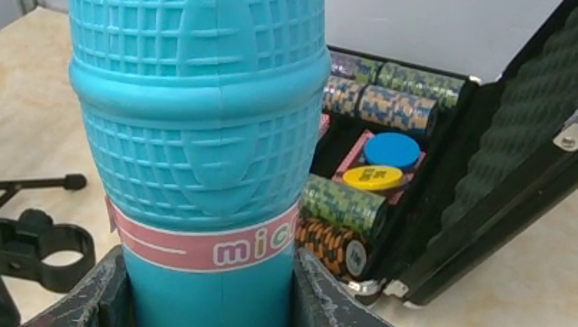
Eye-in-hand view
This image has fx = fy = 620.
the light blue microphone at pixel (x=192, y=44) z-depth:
8.9 centimetres
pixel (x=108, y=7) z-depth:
8.9 centimetres
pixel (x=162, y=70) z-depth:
9.0 centimetres
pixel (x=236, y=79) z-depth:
9.2 centimetres
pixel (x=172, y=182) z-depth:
9.9 centimetres
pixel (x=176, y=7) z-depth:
8.7 centimetres
